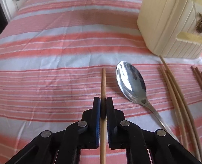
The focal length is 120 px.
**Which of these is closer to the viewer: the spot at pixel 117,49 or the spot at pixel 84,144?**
the spot at pixel 84,144

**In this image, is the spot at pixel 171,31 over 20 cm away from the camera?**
no

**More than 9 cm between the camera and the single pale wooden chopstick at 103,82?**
yes

